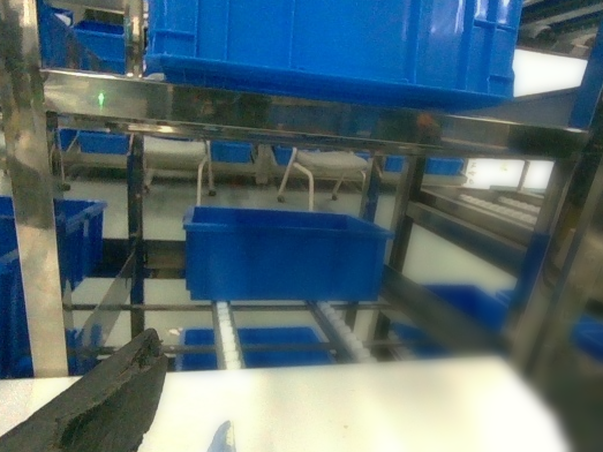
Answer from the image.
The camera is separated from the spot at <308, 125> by 493 millimeters.
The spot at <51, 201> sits 478 millimeters from the camera.
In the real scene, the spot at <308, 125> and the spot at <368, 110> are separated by 68 millimeters, point to point.
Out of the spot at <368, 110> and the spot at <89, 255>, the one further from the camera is the spot at <89, 255>.
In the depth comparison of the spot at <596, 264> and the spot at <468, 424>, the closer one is the spot at <468, 424>.
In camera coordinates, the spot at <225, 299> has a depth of 1042 millimeters.
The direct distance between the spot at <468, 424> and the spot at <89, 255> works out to 940 millimeters.
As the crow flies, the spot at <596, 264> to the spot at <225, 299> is 723 millimeters.
